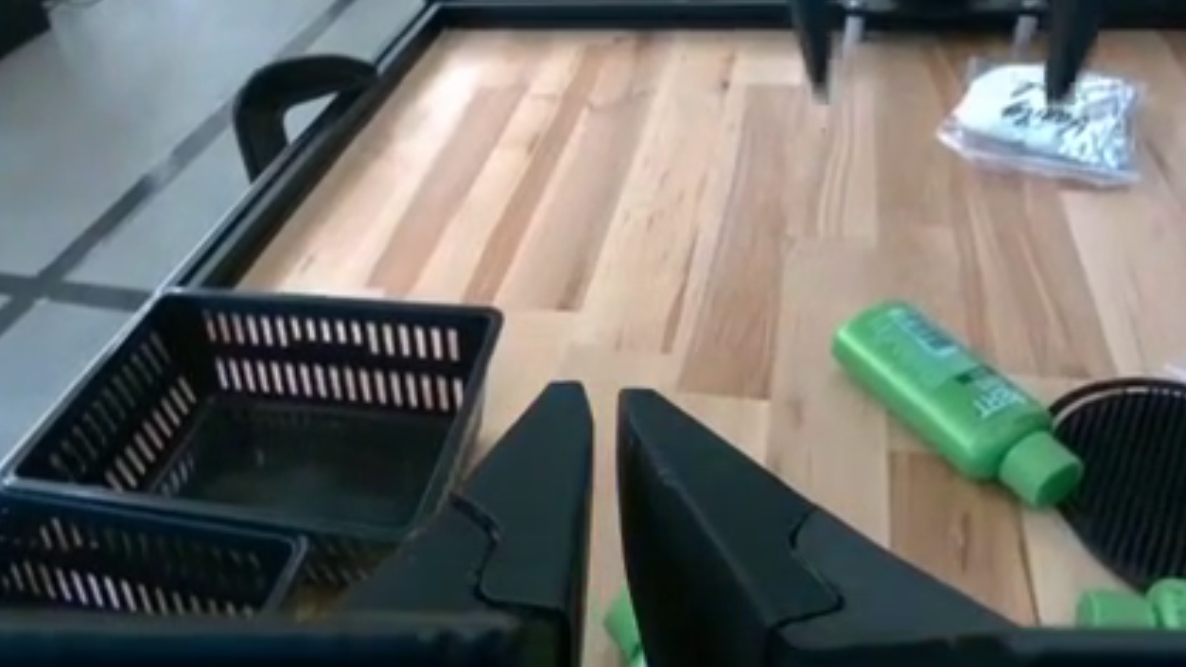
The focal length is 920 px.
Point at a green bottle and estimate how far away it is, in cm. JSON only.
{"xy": [951, 398], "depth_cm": 33.6}
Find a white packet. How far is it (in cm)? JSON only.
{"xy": [1014, 131], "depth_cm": 49.3}
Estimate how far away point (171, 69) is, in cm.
293.0
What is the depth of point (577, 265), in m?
0.47
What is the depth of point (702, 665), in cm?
7.2
